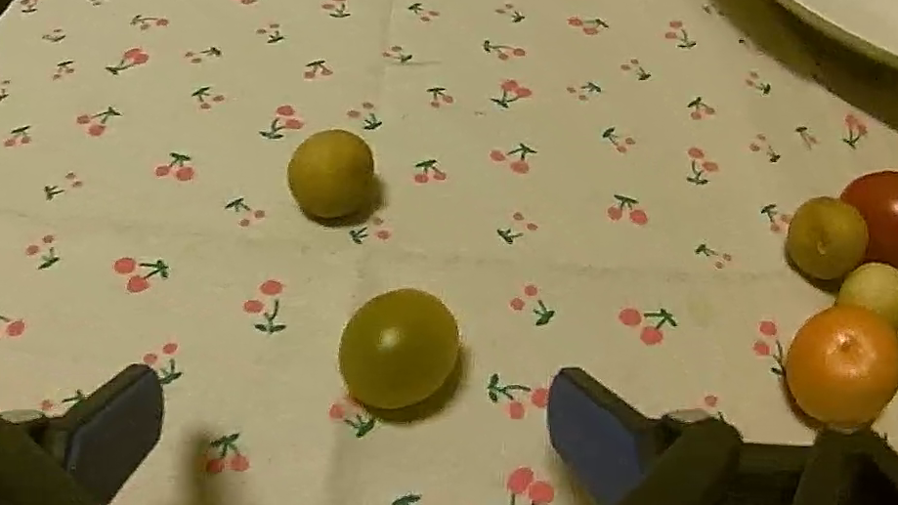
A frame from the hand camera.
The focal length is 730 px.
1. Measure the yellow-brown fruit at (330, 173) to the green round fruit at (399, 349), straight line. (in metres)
0.066 metres
